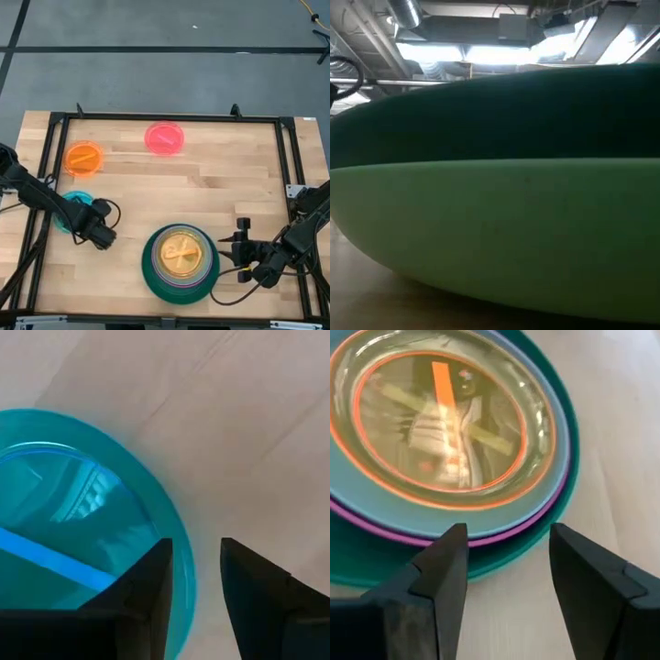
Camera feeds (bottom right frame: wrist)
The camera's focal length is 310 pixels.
[INFO] left-right and up-down from the gripper axis to the translucent orange plate at 434,414 (centimeters; count right and down as positive): [-4.4, -3.1]
[INFO] forward reach from fingertips to the translucent orange plate at 434,414 (centimeters): 12.1
